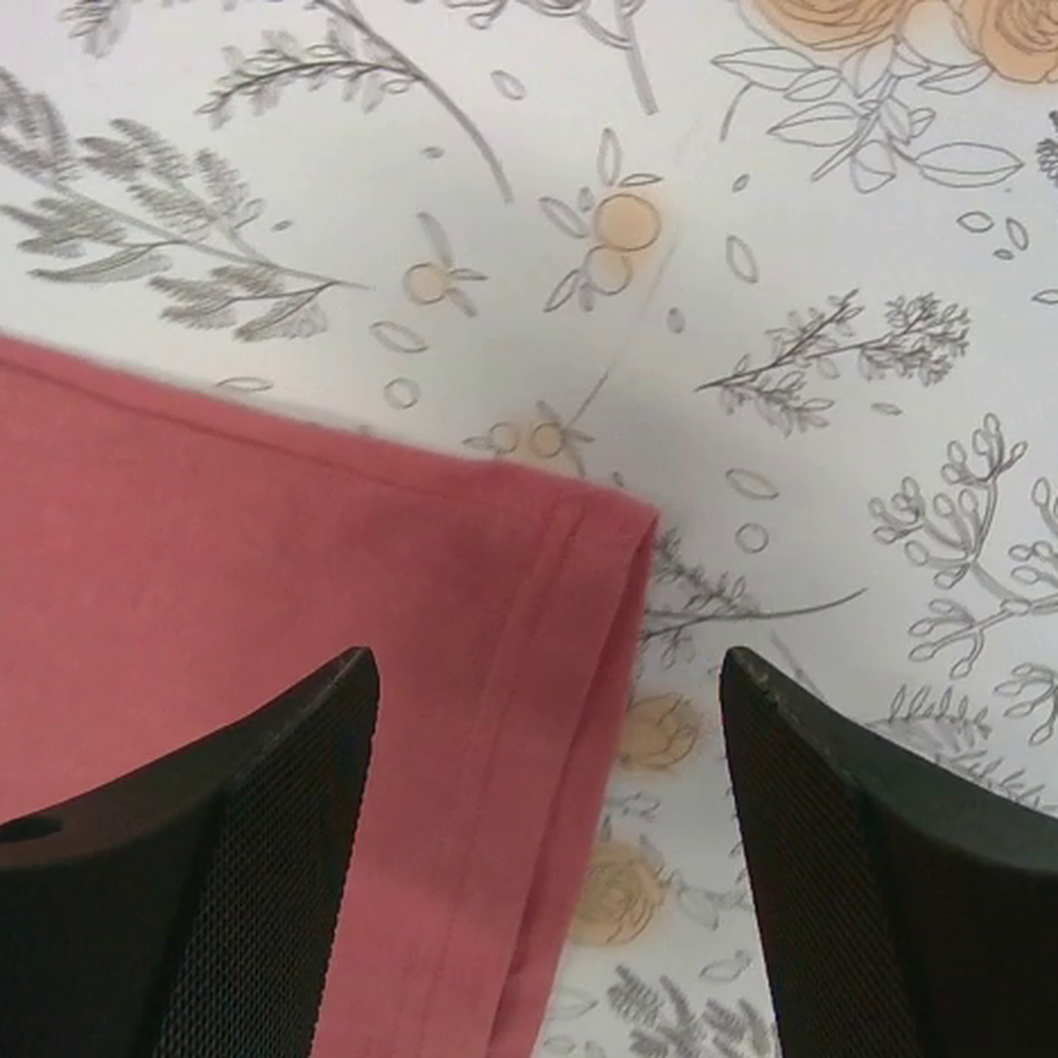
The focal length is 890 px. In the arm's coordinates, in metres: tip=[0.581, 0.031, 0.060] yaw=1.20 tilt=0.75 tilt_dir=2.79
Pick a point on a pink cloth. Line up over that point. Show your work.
Pink cloth: pixel (89, 559)
Going straight down, the gripper lands at: (551, 620)
Error right in the picture ~ -0.100 m
Error up in the picture ~ 0.012 m
Picture right, in the arm's axes = (cos(yaw), sin(yaw)) = (cos(1.20), sin(1.20)) = (0.362, 0.932)
Picture up, in the arm's axes = (-sin(yaw), cos(yaw)) = (-0.932, 0.362)
Move = error right * picture right + error up * picture up = -0.100 * (0.362, 0.932) + 0.012 * (-0.932, 0.362) = (-0.047, -0.089) m
Target = tip + move = (0.581, 0.031) + (-0.047, -0.089) = (0.534, -0.058) m
Distance to move = sqrt((-0.047)**2 + (-0.089)**2) = 0.101 m
Lined up to begin with (within 0.02 m)? 0.101 >= 0.02, so no
